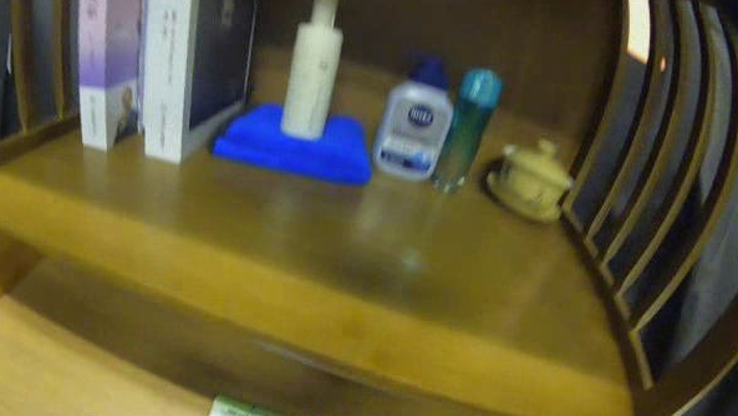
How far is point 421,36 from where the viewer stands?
42.3 centimetres

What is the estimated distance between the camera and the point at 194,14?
0.809 feet

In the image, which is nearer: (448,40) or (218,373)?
(218,373)

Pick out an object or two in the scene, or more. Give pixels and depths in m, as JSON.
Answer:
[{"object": "blue cap", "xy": [427, 71], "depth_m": 0.347}, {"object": "slim teal bottle", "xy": [467, 126], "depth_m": 0.375}, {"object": "folded blue cloth", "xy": [293, 147], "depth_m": 0.338}, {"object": "cream pump bottle", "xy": [314, 64], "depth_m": 0.350}, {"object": "small cream lidded cup", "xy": [532, 176], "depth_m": 0.390}]

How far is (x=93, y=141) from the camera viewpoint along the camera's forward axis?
290 mm

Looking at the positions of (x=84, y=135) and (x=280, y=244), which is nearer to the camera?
(x=280, y=244)

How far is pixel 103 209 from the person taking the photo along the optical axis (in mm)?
223

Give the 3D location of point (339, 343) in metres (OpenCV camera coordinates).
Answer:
(-0.012, 0.075, 0.189)

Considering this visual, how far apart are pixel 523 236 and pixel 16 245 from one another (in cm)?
45.8

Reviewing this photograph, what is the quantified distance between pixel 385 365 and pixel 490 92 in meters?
0.29

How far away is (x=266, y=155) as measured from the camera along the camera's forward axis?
330 mm

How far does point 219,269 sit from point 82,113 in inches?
8.49

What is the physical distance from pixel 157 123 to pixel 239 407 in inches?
10.07

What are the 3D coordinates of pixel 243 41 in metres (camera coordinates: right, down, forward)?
(-0.105, -0.190, 0.357)

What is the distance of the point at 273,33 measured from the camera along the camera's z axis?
424 millimetres

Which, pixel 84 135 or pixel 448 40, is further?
pixel 448 40

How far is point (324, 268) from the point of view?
23.8 cm

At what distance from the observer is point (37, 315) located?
23.4 centimetres
